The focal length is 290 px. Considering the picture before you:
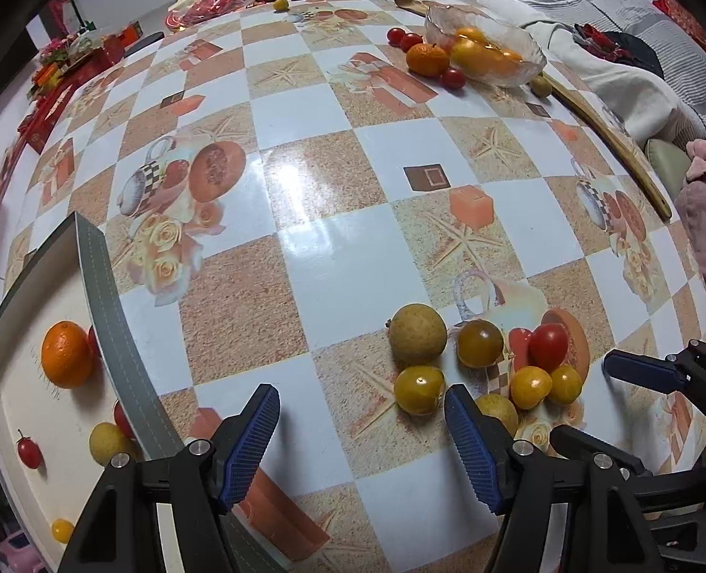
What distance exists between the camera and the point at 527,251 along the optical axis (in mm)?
156

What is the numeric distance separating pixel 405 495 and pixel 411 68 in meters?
0.31

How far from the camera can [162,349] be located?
132 millimetres

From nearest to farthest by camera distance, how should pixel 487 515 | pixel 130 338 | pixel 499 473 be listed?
pixel 499 473 < pixel 487 515 < pixel 130 338

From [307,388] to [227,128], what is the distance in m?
0.19

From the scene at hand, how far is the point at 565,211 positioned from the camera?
0.17 m

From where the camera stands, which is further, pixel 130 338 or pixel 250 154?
pixel 250 154

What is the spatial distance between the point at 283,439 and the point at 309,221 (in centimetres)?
11.2

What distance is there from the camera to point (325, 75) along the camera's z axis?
202 millimetres

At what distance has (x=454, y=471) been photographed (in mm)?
118

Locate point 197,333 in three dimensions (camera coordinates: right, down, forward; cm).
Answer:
(-8.1, 2.3, 13.6)

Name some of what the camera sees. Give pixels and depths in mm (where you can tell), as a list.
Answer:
- red tomato (549,346): 122 mm
- grey-rimmed tray (102,291)
- brown longan (417,334): 117 mm
- wooden stick (612,138)

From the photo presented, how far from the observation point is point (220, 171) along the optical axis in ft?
0.55

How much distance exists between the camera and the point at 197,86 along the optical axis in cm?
20.3

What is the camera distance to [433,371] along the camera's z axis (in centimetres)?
11.7

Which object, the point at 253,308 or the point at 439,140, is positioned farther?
the point at 439,140

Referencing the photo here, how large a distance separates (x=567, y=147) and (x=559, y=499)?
27.3 cm

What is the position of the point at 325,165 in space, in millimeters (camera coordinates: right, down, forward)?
(-17, -74, 169)
